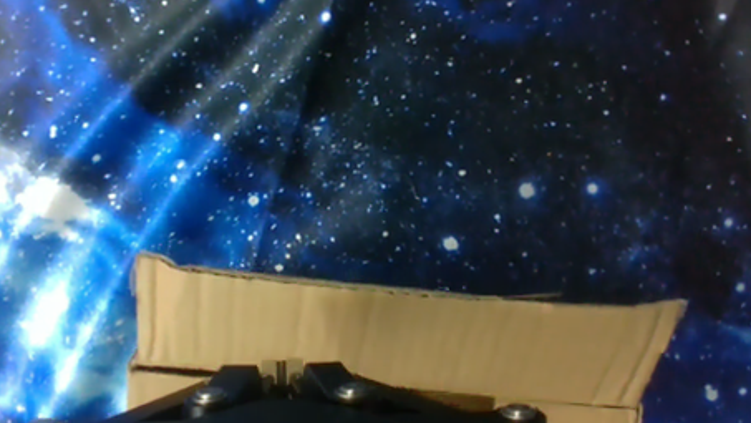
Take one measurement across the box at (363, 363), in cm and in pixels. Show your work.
Actual size ≈ 20.2 cm
Edges: (138, 344), (644, 388)
Size in pixels = sqrt((644 - 138)^2 + (388 - 344)^2) = 508 px
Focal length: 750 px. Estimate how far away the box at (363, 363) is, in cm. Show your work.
Distance = focal length * actual size / size in pixels = 750 * 20.2 / 508 = 29.8 cm
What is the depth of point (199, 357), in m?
0.299
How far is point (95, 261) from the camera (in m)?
0.439
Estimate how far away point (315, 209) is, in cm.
43.7
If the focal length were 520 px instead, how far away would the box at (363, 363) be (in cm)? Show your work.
Distance = focal length * actual size / size in pixels = 520 * 20.2 / 508 = 20.7 cm
